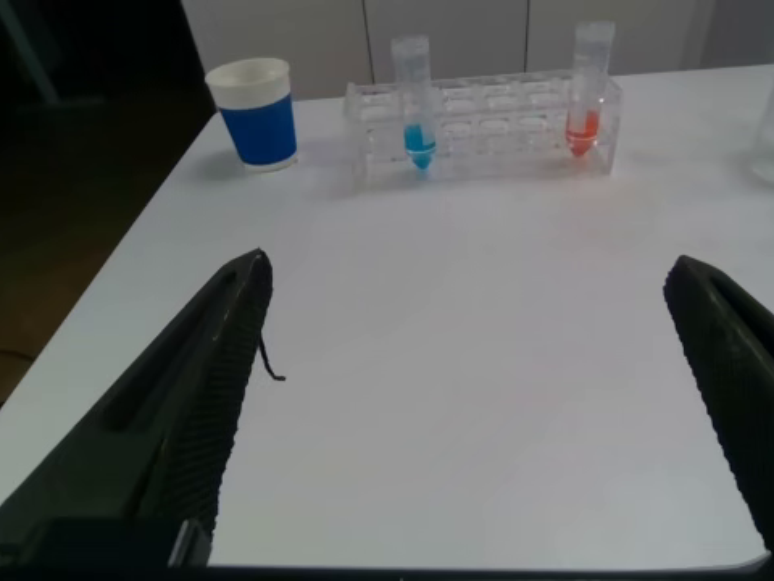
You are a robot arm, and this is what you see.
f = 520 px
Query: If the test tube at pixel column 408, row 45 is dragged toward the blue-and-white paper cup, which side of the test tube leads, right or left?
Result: left
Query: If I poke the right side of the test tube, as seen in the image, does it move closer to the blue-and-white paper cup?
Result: yes
